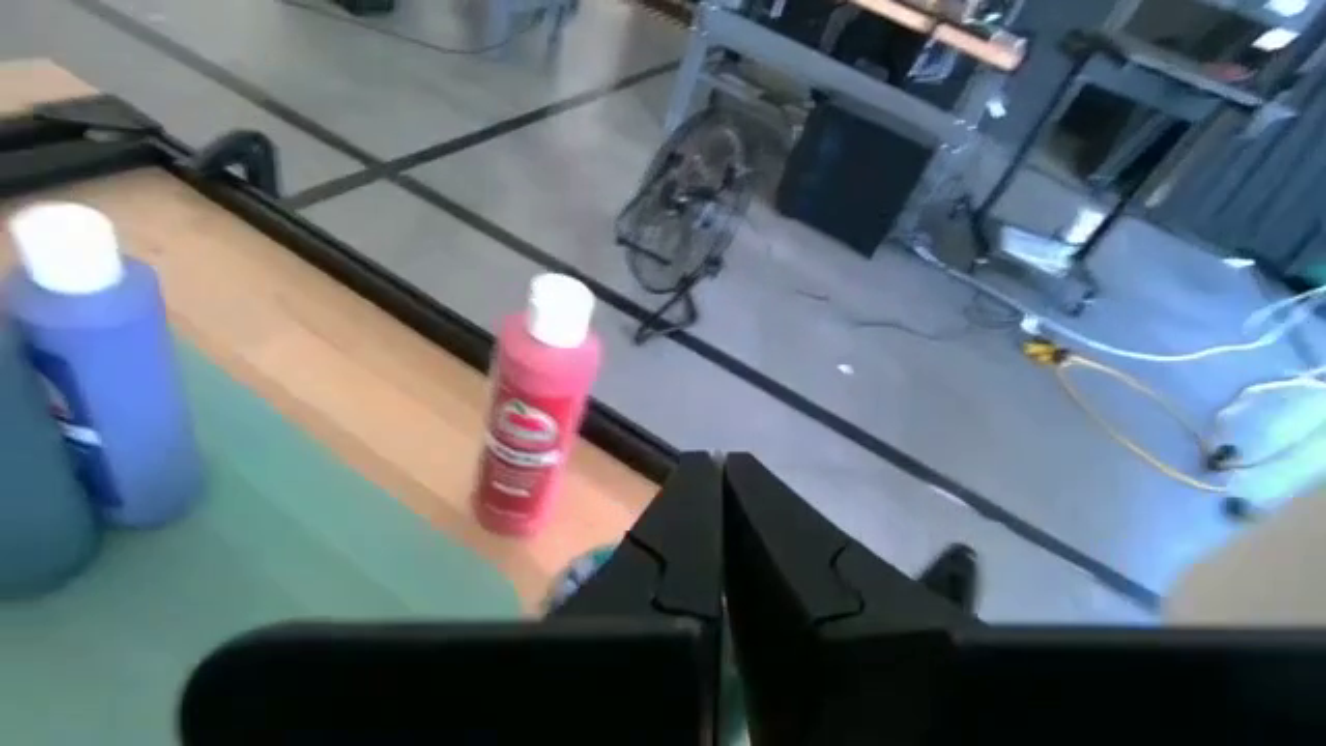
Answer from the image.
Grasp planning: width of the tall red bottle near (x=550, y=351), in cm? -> about 4.6cm
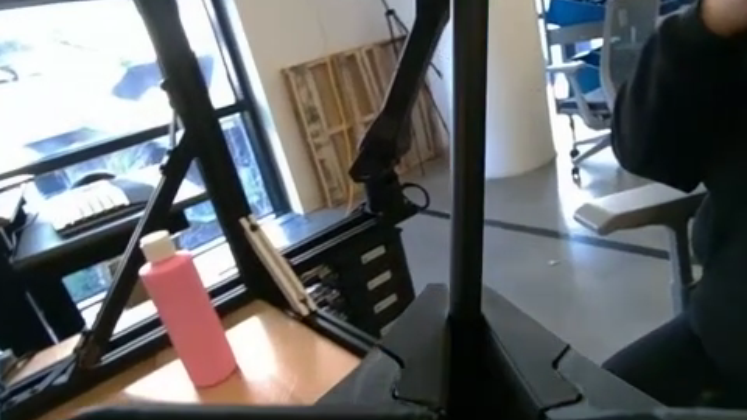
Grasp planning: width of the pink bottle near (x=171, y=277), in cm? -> about 4.7cm
